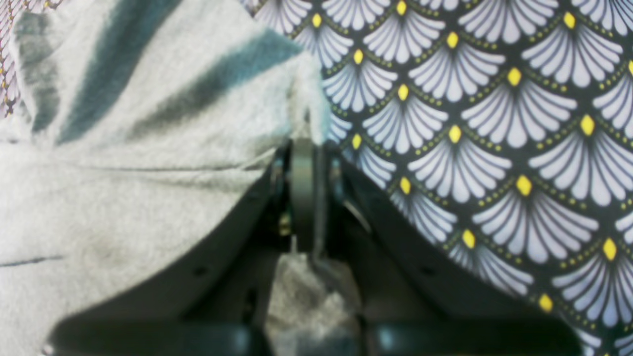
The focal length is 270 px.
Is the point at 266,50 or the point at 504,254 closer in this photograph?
the point at 504,254

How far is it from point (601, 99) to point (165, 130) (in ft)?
0.599

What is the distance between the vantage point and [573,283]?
88 mm

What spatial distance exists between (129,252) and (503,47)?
0.192 metres

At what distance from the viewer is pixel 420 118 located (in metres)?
0.111

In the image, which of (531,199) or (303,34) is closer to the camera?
(531,199)

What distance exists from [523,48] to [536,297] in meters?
0.091

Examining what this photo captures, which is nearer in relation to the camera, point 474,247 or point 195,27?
point 474,247

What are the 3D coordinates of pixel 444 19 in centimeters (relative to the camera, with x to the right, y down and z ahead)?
(5.3, -6.7, 11.3)

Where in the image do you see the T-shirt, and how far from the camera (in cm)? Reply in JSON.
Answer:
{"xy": [149, 149], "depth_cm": 14.1}

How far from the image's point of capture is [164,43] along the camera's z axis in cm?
16.0

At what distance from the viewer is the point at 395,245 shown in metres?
0.065

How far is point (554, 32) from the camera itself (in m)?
0.098

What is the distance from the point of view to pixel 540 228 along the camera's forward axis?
3.66 inches

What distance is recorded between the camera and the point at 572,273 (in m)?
0.089

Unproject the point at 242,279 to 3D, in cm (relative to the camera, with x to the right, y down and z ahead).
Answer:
(-1.9, 2.5, 6.8)

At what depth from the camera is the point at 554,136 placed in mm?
95

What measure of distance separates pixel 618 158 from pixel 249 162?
13.4cm
